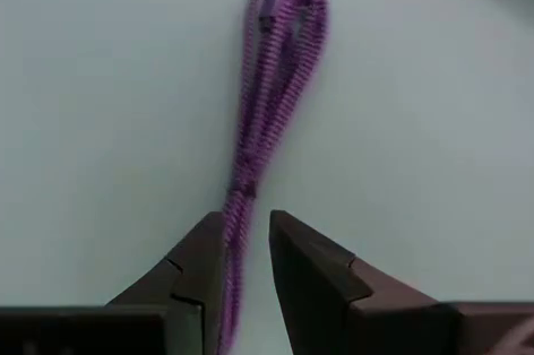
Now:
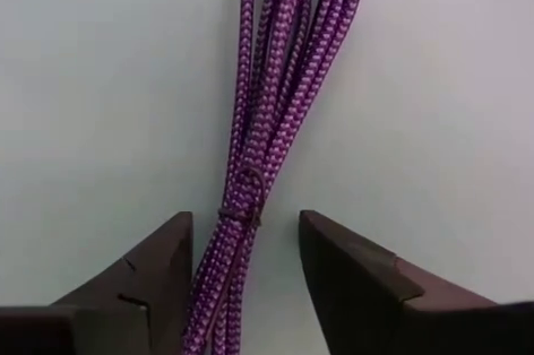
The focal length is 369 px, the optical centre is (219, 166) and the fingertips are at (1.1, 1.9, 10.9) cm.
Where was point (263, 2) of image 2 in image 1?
[258, 45]
